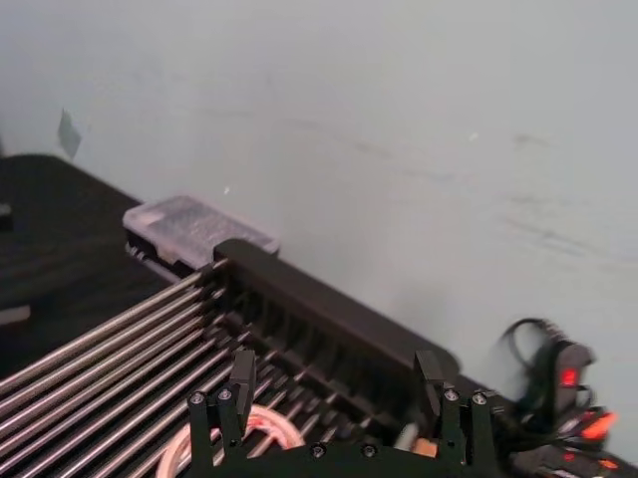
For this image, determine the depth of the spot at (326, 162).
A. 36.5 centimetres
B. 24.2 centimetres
A.

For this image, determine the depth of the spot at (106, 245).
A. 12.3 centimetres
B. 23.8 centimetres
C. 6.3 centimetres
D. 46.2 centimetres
D.

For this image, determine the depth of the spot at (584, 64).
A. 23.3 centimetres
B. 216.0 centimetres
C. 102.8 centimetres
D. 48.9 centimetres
A.

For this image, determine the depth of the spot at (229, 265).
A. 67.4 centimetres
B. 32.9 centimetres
B.

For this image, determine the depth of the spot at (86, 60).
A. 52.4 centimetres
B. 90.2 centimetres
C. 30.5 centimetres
A.

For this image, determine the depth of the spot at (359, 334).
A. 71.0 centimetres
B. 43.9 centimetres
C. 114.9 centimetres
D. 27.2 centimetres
D.

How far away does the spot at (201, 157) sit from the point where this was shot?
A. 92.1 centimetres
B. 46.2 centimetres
B.

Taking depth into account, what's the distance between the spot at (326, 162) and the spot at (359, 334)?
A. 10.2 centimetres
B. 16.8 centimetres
B.

